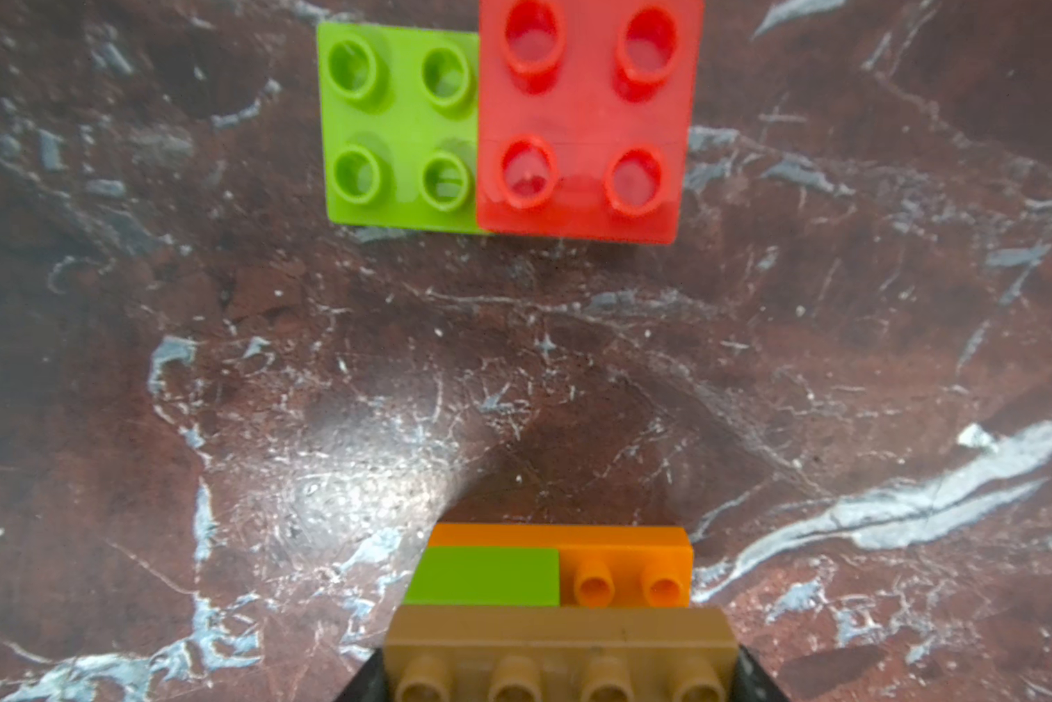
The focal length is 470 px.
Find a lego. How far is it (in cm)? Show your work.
Location: (587, 58)
Edge pixels: (480, 113), (690, 117)
Apparent span = √((690 - 480)² + (117 - 113)²) = 210 px
Real span ≈ 3.1 cm
Distance = focal length × real span / apparent span = 470 × 3.1 / 210 = 6.9 cm
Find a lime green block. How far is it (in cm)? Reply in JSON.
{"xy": [397, 76], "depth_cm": 8.5}
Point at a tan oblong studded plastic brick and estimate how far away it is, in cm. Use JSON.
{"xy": [587, 696], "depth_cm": 8.1}
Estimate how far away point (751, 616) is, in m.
0.128
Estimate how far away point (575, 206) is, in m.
0.073
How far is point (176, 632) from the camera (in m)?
0.130
